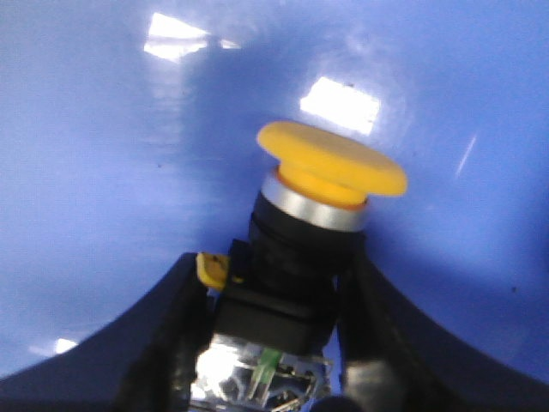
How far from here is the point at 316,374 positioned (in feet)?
0.383

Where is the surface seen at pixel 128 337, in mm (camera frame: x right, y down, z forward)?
(-26, 27, 76)

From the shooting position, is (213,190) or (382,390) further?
(213,190)

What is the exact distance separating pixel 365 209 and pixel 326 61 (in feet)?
0.142

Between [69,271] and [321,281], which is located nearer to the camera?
[321,281]

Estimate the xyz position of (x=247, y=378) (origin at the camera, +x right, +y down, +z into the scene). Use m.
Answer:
(-0.007, 0.051, 0.114)

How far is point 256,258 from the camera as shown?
4.20 inches

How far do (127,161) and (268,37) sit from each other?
0.178ft

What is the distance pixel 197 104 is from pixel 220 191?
0.087 feet

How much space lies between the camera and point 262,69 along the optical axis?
0.388 ft

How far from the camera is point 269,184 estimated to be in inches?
4.17

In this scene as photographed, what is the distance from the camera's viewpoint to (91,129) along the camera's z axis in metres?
0.121

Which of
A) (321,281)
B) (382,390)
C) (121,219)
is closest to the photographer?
(382,390)

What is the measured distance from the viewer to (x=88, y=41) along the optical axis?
0.379 ft

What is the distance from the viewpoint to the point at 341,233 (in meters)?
0.103

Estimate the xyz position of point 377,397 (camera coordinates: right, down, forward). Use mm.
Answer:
(21, 43, 86)

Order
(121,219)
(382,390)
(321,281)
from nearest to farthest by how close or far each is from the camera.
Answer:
1. (382,390)
2. (321,281)
3. (121,219)

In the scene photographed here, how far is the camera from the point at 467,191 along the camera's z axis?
12.8 centimetres

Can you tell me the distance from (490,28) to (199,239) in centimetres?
10.3

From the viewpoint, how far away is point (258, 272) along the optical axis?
107mm

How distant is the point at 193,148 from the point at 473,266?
3.72 inches

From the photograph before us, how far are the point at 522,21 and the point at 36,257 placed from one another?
0.517ft

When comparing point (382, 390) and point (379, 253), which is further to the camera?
point (379, 253)
